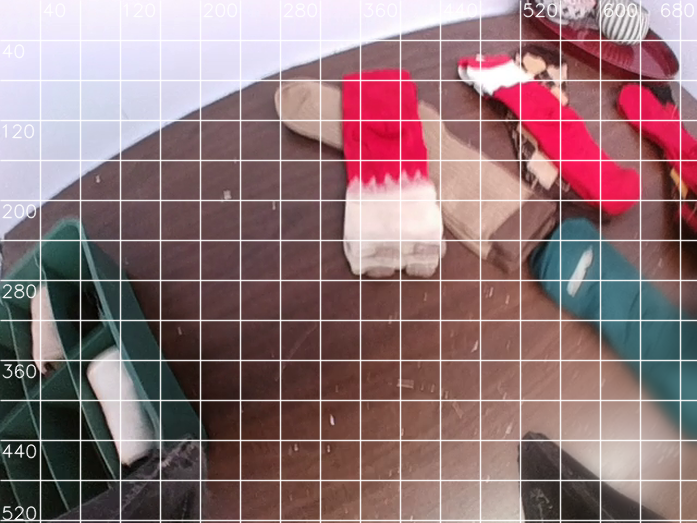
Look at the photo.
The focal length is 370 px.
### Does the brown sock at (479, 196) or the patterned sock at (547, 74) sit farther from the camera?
the patterned sock

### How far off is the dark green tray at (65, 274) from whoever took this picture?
Estimated at 0.276 meters.

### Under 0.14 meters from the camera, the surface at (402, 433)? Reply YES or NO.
NO

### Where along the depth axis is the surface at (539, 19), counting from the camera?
I'd estimate 0.434 meters.

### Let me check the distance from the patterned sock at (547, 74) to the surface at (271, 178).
I'd say 0.371 meters.

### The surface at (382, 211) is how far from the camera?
It's 0.301 meters away.

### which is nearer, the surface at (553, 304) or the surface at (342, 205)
I'd say the surface at (553, 304).

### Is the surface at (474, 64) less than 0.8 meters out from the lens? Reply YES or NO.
YES

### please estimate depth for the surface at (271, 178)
I'd say 0.350 meters.

